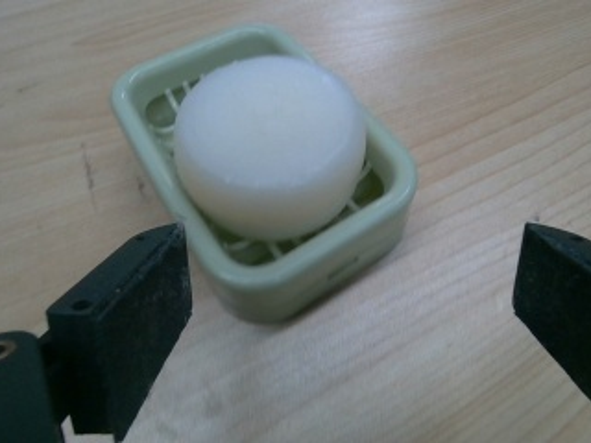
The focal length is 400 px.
how wide would u say the round white soap bar is
Use millimeters. Return JSON. Answer: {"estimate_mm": 62}
What's the depth of the round white soap bar in this frame in millimeters? Return JSON. Answer: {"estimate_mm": 131}
Tell me the distance from the viewpoint to the pale green slatted basket. Use millimeters. Return JSON. Answer: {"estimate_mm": 124}
